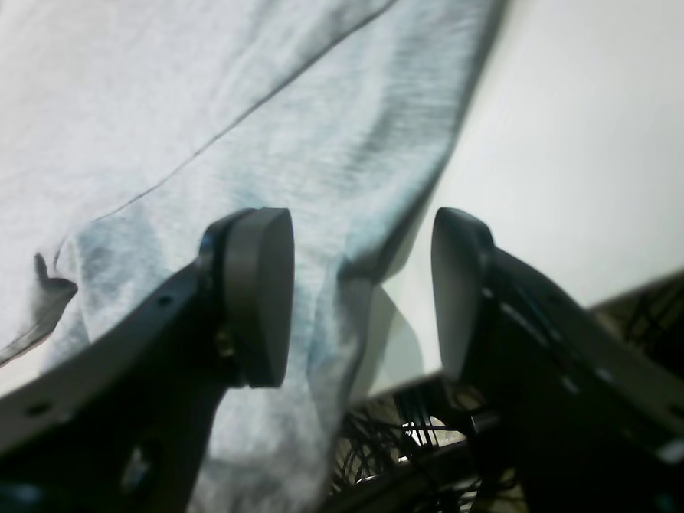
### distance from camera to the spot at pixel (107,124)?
23.5 centimeters

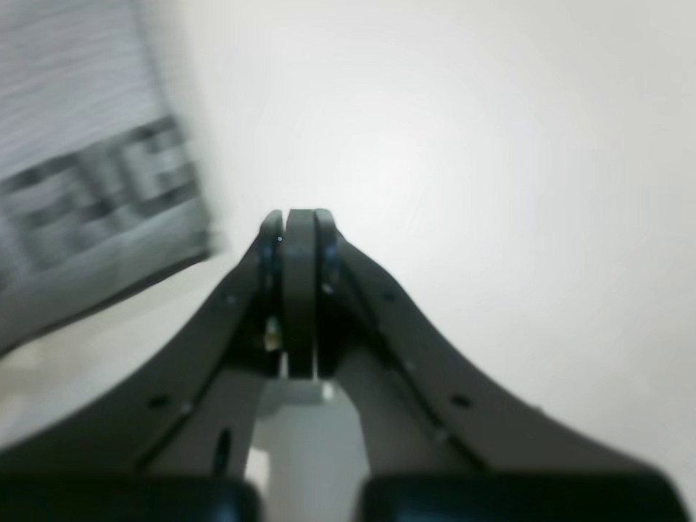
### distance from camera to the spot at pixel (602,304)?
18.1 centimeters

